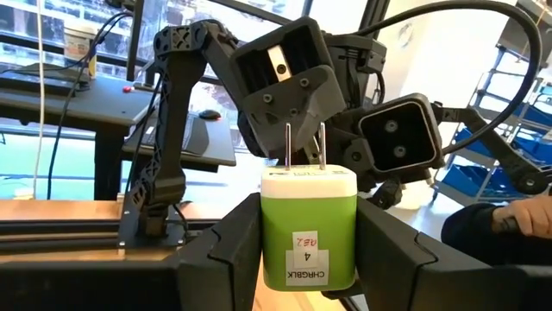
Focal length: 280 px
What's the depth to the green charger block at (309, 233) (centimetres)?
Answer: 8.9 centimetres
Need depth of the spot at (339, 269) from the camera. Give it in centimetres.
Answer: 9.0 centimetres
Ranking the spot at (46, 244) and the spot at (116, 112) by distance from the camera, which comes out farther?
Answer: The spot at (116, 112)
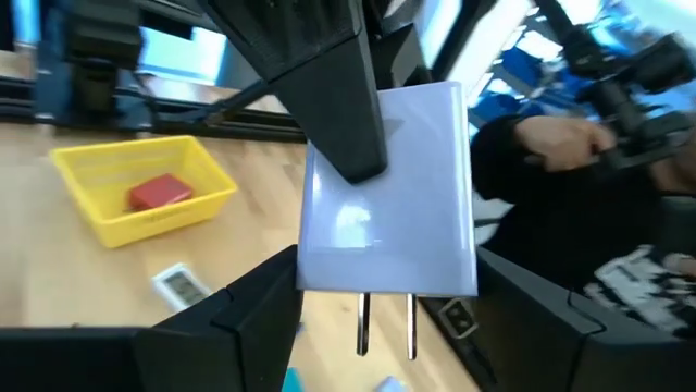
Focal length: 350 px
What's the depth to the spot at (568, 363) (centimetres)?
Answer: 6.1 centimetres
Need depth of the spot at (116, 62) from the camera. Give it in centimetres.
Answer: 43.0 centimetres
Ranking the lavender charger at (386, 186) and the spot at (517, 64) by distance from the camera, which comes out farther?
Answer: The spot at (517, 64)
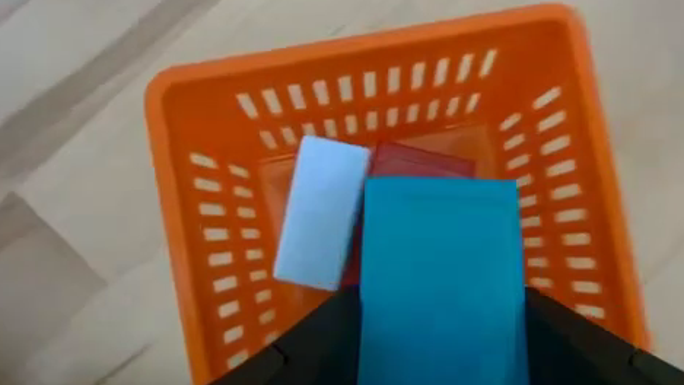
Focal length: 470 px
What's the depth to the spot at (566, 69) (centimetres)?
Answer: 12.1 centimetres
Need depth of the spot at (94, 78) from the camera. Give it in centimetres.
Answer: 17.9 centimetres
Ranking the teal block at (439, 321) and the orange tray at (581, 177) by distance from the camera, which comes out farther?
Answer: The orange tray
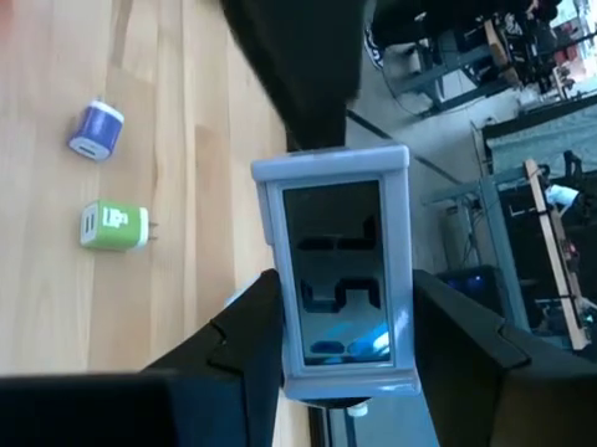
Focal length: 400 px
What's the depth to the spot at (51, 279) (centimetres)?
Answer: 28.9 centimetres
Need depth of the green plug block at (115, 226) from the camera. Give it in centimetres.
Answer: 30.1 centimetres
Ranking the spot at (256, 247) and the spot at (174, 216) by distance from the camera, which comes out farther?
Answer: The spot at (256, 247)
